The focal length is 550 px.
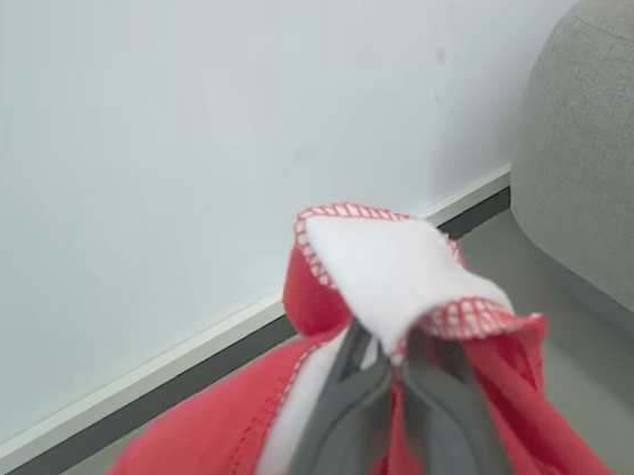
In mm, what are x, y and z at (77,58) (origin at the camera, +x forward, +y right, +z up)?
(413, -166, 124)

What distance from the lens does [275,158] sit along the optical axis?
1.725 feet

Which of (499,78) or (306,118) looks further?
(499,78)

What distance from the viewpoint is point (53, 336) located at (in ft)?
1.633

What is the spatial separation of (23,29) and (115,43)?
5.7 cm

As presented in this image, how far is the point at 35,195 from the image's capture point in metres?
0.441

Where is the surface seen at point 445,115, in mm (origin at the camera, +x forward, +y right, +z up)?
(603, 144, 136)

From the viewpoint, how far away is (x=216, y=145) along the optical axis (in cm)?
49.2

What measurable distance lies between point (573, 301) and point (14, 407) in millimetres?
576

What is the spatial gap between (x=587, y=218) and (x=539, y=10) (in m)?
0.284

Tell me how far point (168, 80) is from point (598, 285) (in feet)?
1.332

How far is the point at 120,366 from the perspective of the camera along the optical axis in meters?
0.544

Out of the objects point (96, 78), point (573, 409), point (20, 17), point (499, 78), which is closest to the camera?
point (20, 17)

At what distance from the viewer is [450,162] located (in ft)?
2.108

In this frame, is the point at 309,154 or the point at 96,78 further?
the point at 309,154

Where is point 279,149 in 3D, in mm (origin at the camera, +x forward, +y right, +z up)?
(524, -33, 81)

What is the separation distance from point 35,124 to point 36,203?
2.42 inches

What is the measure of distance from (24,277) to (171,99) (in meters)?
0.186

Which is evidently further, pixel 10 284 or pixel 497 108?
pixel 497 108

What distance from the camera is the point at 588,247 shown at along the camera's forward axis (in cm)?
45.9

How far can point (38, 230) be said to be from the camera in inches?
17.81

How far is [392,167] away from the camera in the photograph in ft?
1.978

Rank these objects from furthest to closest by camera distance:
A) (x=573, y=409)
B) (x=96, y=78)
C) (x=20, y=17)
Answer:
(x=573, y=409)
(x=96, y=78)
(x=20, y=17)
